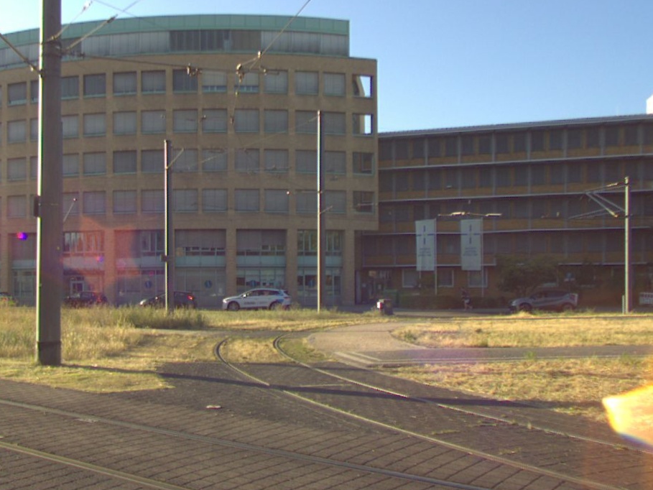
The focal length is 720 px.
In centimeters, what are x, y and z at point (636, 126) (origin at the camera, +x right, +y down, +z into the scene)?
(2680, -1012, 7114)

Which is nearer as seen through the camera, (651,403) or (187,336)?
(651,403)

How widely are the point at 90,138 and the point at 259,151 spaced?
15539 mm

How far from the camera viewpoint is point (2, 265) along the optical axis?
63.5 meters

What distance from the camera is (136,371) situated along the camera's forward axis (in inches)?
473

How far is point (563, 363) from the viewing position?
43.5 feet

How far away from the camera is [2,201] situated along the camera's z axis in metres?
63.9

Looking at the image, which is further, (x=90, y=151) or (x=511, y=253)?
(x=511, y=253)

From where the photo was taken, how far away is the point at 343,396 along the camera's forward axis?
9953mm

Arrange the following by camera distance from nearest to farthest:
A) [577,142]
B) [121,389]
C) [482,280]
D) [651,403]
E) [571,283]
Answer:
[651,403] → [121,389] → [482,280] → [571,283] → [577,142]

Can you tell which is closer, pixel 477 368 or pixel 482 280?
pixel 477 368

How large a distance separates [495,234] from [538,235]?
4027 millimetres

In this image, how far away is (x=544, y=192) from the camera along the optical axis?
7179 centimetres

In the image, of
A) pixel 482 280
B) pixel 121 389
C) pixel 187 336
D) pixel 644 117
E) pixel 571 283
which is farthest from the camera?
pixel 644 117

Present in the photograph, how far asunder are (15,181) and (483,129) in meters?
44.6

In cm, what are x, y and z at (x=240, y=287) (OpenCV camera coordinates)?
(-857, 409, 7113)

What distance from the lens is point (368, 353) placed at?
54.2 ft

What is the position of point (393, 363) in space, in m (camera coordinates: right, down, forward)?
(1.19, 2.15, 13.86)

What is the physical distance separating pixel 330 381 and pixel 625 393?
4023mm

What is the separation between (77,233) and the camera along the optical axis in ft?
205

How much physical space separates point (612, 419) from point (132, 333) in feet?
50.6

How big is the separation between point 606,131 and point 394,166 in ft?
60.2

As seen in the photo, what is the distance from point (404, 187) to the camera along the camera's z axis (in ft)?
241
